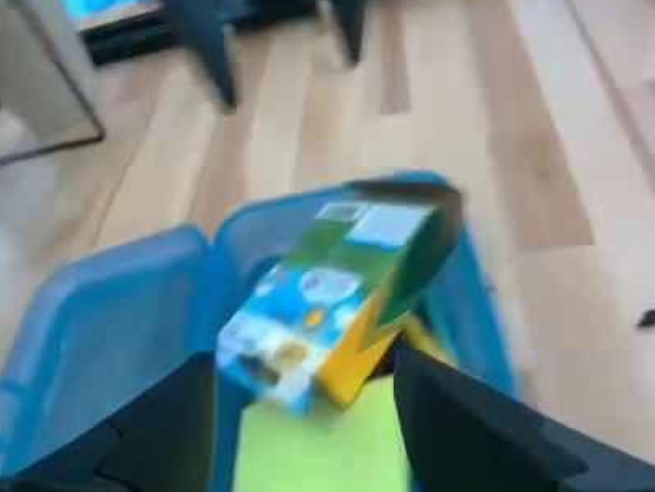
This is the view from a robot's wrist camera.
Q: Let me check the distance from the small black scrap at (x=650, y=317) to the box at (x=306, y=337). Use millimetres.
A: I get 165 millimetres.
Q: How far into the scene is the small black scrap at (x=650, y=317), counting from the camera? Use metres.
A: Looks like 0.247 metres.
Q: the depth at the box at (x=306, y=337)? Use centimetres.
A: Looks like 23.2 centimetres.
